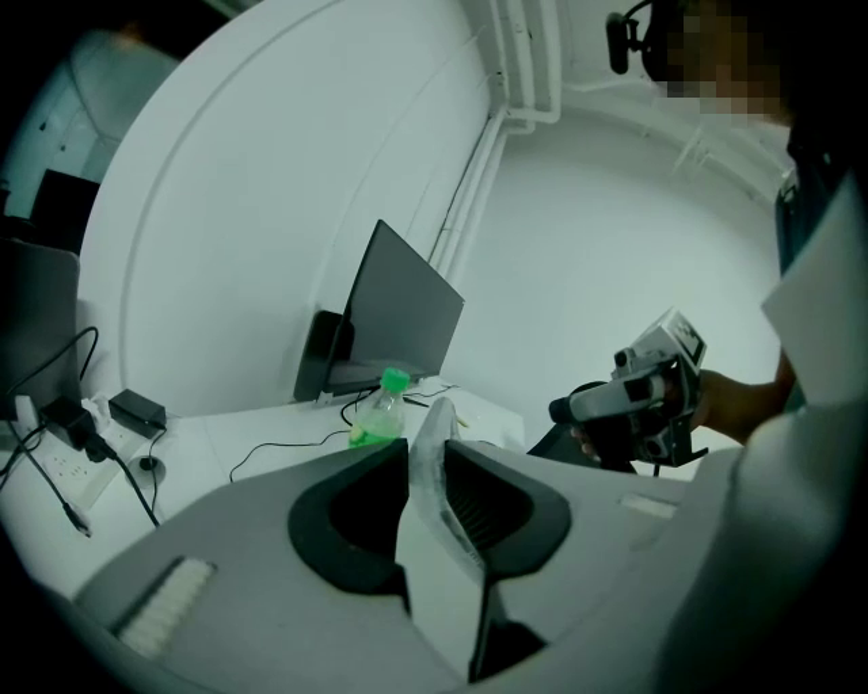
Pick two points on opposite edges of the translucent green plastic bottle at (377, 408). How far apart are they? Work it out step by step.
True span ≈ 4.8 cm
Edge pixels: (363, 403), (403, 419)
Span in the image = sqrt((403 - 363)^2 + (419 - 403)^2) = 43 px
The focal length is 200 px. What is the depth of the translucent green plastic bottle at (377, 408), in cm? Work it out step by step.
Depth = focal length * true span / span in the image = 200 * 4.8 / 43 = 22.3 cm
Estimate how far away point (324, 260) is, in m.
0.502
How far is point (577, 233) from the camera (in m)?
1.043
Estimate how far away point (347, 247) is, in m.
0.553
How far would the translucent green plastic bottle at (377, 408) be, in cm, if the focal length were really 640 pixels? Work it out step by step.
Depth = focal length * true span / span in the image = 640 * 4.8 / 43 = 71.4 cm
